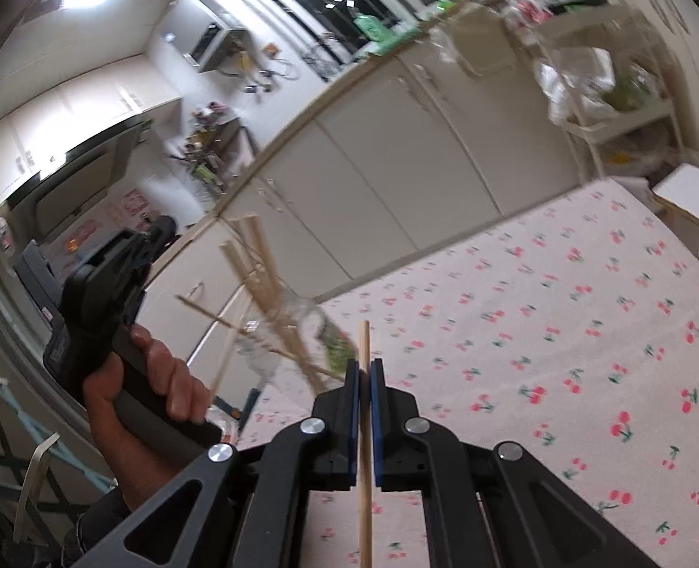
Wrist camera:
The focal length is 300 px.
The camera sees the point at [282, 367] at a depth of 0.234 meters.
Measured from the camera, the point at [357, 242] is 1.234 meters away.
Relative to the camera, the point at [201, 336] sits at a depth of 1.166 meters.
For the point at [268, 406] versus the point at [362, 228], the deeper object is the point at [362, 228].
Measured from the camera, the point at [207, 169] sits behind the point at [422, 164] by 0.739 meters.
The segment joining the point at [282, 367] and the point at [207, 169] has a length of 1.869 meters.
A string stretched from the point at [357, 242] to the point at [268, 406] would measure 0.953 meters.
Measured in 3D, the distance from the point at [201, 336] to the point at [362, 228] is 0.834 meters.
